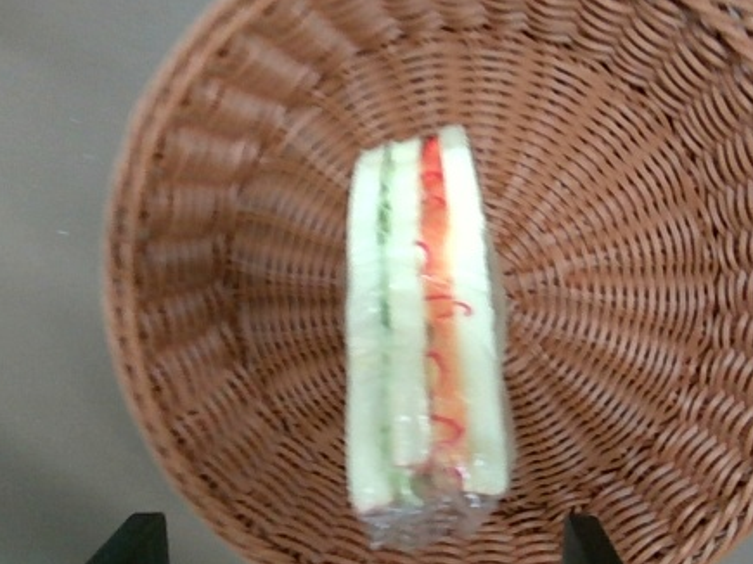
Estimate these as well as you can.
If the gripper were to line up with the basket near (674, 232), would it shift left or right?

Right.

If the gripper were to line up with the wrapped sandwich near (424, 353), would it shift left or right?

Right.

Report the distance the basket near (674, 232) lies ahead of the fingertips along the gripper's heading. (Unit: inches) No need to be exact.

About 5 in.

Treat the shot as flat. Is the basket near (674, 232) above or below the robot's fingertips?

Above.

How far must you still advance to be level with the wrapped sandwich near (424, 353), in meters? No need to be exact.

About 0.05 m.

